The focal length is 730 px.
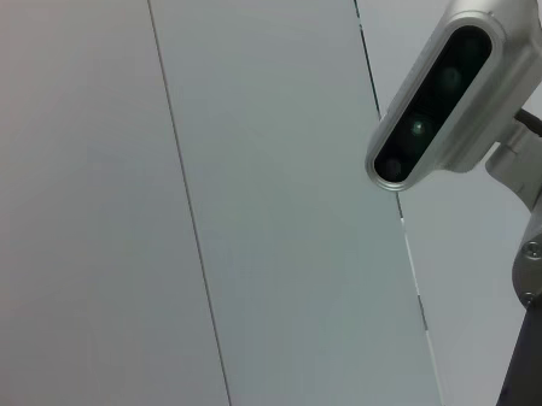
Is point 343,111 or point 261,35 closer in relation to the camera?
point 261,35

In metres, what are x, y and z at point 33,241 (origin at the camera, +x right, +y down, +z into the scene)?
(-0.156, 0.025, 0.477)

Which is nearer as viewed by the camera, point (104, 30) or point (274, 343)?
point (104, 30)

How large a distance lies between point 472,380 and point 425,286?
0.126 metres

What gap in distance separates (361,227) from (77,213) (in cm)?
41.5

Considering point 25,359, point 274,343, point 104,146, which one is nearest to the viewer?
point 25,359

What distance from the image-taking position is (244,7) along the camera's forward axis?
2.383 ft

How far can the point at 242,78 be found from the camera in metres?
0.704

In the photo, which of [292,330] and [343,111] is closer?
[292,330]

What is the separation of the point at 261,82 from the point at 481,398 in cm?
47.8

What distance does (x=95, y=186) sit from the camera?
529 mm

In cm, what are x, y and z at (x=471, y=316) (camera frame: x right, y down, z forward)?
(24.2, 13.8, 90.5)

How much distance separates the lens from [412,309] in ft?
3.014

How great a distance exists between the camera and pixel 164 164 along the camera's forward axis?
59.3 centimetres

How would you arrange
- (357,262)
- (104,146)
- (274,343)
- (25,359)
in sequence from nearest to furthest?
(25,359), (104,146), (274,343), (357,262)

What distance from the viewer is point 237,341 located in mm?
630

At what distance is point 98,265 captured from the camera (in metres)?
0.517

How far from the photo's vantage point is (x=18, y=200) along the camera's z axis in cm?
47.3

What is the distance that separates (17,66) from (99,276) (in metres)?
0.154

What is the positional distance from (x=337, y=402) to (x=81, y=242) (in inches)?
13.95

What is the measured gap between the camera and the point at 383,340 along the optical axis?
844mm

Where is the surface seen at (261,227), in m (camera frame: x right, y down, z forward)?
(-0.009, 0.023, 0.690)

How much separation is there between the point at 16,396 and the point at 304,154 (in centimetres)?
41.7
